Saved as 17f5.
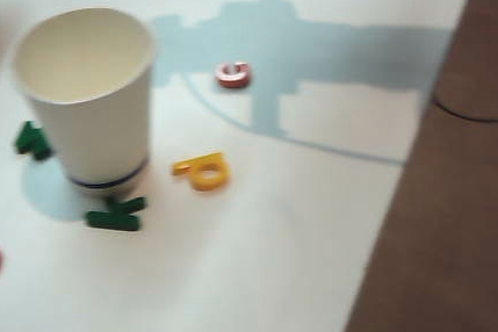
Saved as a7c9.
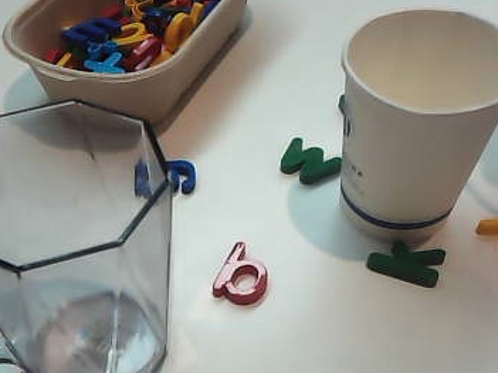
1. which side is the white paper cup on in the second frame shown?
right
